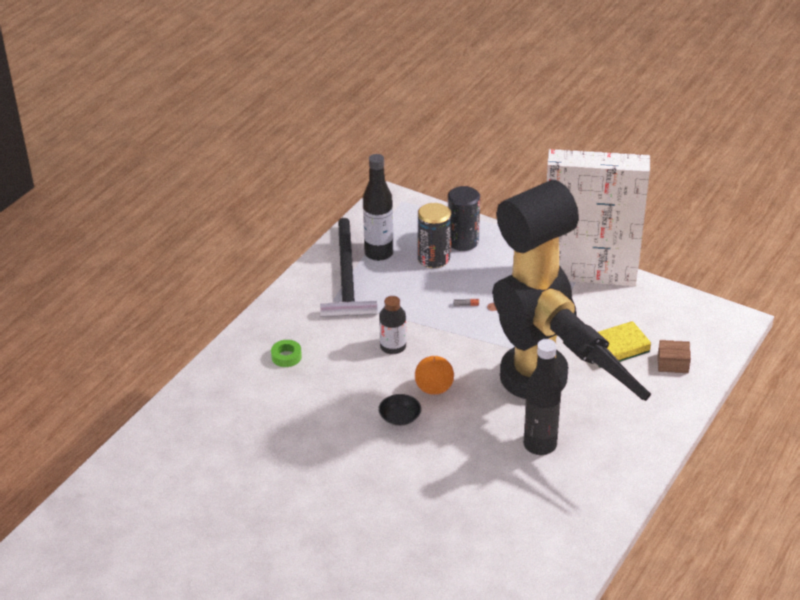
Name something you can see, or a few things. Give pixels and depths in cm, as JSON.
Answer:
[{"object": "bottle", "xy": [377, 213], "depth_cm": 292.6}]

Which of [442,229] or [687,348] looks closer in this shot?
[687,348]

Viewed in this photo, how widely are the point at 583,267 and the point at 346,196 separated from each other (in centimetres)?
160.2

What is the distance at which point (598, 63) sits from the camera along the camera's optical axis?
4.968 meters

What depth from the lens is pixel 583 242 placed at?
2.878m

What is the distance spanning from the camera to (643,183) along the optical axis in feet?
9.093

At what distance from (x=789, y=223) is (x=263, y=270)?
59.77 inches

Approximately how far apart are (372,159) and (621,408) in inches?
26.80

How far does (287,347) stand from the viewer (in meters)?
2.794

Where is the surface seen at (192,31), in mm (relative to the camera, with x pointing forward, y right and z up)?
(5162, -721, 934)

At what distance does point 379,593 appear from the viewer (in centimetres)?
236.0

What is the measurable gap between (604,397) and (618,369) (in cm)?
23.9

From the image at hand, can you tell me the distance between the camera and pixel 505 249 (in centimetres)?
302.7

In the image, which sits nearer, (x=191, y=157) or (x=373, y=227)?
(x=373, y=227)

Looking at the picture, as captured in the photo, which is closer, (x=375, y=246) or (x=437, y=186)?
(x=375, y=246)

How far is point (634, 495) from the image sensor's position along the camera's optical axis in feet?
8.243

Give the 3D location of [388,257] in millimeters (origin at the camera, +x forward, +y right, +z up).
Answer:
(3007, -23, 86)

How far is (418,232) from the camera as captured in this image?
294.6 centimetres
